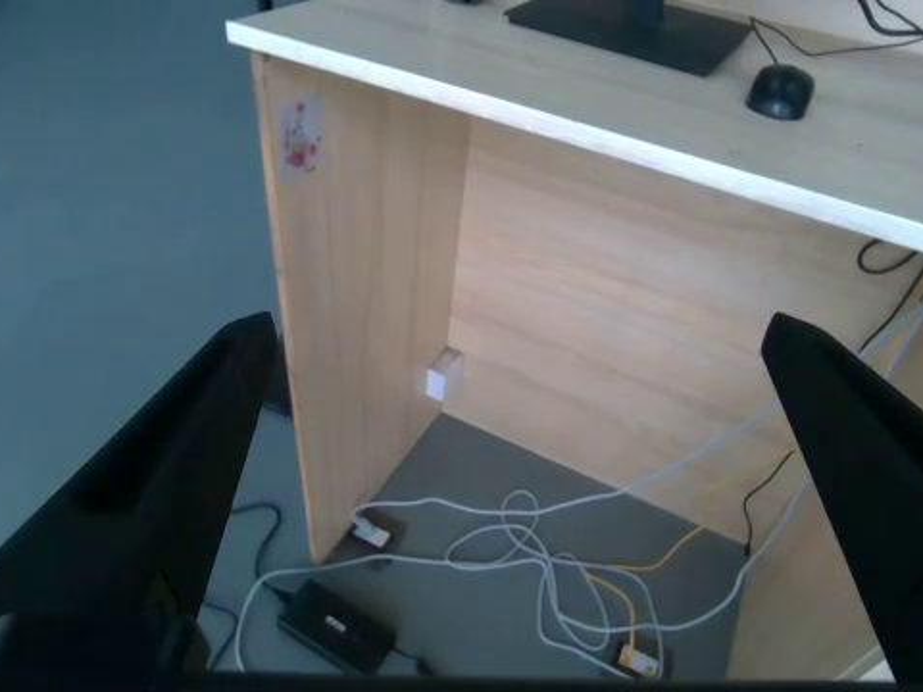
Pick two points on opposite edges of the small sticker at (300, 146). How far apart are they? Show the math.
True size ≈ 7.4 cm
Opposite edges: (300, 100), (300, 173)
Apparent size = 173 - 100 = 73 px
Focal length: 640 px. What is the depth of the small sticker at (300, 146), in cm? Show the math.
Distance from the camera = focal length · true size / apparent size = 640 · 7.4 / 73 = 64.9 cm
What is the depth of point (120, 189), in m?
1.93
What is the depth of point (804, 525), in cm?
103.6
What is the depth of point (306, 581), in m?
1.14
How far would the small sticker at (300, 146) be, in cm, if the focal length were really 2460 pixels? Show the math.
Distance from the camera = focal length · true size / apparent size = 2460 · 7.4 / 73 = 249.4 cm
